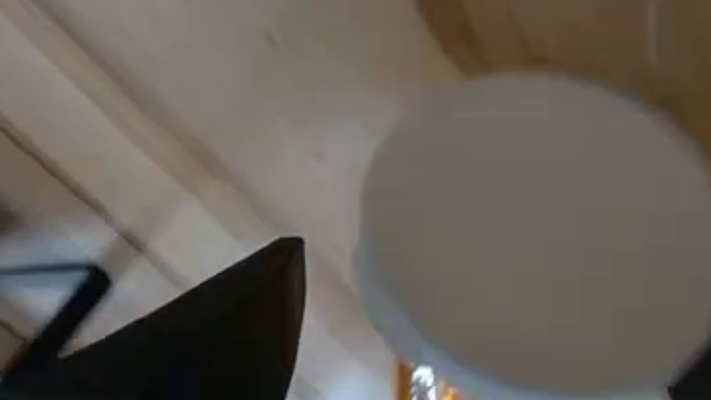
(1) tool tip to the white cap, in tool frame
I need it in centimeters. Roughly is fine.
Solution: right by 0 cm; up by 2 cm; back by 3 cm
